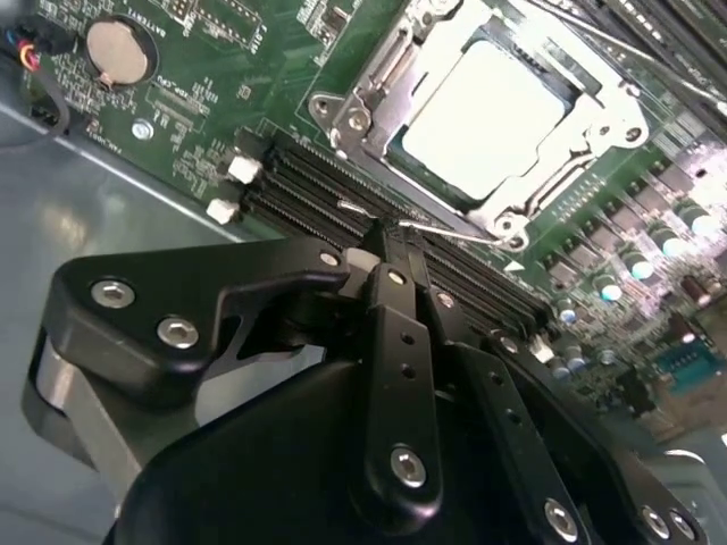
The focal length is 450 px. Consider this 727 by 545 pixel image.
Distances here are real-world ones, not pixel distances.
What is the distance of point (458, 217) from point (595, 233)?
0.174 feet

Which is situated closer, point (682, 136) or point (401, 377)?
point (401, 377)

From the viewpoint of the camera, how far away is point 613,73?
0.144 meters

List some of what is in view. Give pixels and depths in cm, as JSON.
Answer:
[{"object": "cover", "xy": [608, 120], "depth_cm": 14.9}, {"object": "thin silver lever", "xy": [454, 234], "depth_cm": 18.4}]

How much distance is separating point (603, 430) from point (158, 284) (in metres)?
0.096

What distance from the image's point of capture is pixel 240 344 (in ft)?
0.315

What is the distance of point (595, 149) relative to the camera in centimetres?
15.5

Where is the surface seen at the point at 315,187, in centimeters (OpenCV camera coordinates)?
(-1.8, -3.2, 17.5)

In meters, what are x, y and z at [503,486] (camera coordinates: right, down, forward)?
(0.022, 0.033, 0.069)

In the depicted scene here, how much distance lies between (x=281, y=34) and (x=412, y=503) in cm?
14.3

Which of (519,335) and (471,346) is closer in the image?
(471,346)

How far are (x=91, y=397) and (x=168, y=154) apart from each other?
13.1 centimetres

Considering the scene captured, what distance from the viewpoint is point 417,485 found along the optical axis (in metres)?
0.061

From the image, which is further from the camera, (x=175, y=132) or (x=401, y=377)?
(x=175, y=132)

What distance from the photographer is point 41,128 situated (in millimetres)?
164

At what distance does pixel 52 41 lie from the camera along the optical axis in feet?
0.469

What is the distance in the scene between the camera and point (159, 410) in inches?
2.72

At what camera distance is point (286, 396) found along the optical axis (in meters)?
0.074
